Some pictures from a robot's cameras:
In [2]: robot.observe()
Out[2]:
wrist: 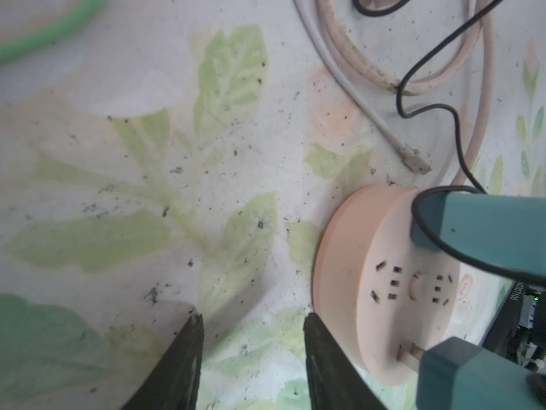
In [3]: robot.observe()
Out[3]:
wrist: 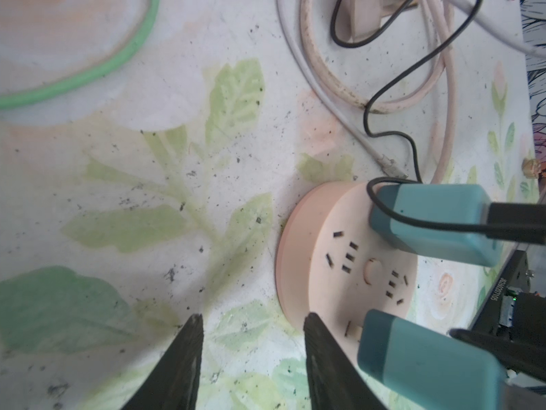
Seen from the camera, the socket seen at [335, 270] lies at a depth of 0.13 metres.
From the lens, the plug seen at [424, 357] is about 0.10 metres away.
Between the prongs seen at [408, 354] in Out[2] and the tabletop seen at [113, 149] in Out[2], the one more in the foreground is the tabletop.
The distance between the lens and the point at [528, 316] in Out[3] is 0.31 metres.
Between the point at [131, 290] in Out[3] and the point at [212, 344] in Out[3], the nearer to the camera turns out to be the point at [131, 290] in Out[3].
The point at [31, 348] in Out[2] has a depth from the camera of 0.07 metres.
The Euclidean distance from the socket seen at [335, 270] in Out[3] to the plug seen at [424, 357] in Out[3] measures 0.05 metres.
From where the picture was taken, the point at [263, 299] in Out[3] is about 0.14 metres away.
